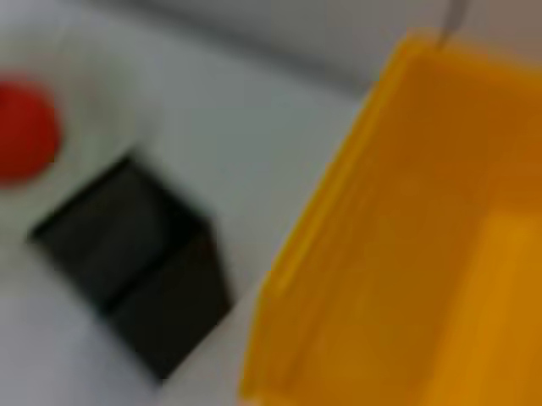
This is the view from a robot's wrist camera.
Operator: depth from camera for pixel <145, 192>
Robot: 11.4 inches
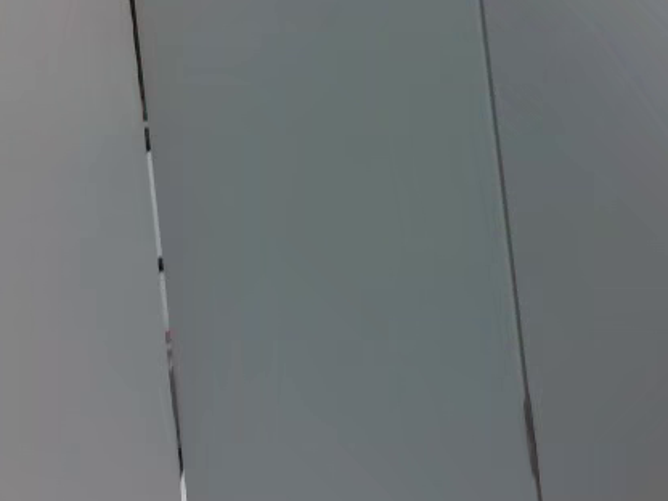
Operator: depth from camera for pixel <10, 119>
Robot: 31.5 inches
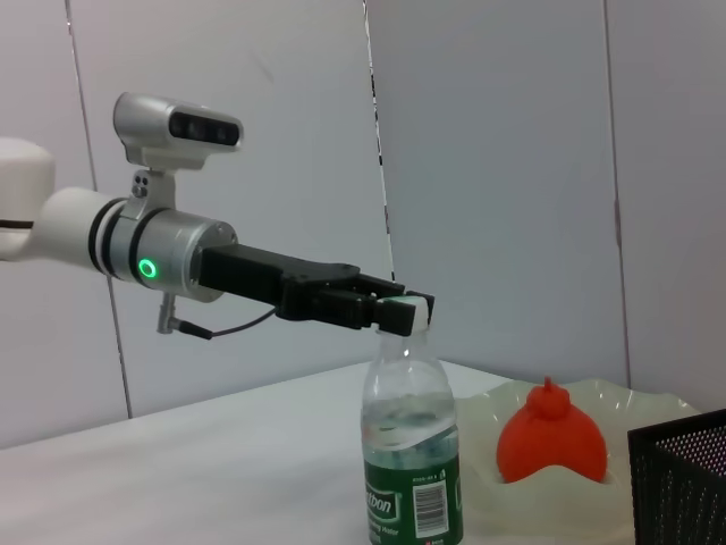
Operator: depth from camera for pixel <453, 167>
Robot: 34.9 inches
